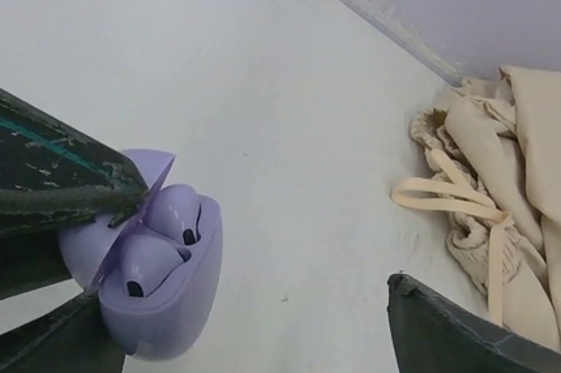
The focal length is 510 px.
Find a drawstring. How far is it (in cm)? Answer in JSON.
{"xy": [472, 204], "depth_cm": 42.2}
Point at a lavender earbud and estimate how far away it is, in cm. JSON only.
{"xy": [171, 217], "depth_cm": 11.8}
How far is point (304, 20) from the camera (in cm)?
46.6
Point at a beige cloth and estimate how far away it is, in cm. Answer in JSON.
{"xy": [540, 142], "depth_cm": 45.6}
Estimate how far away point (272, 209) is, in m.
0.358
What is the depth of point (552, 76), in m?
0.488
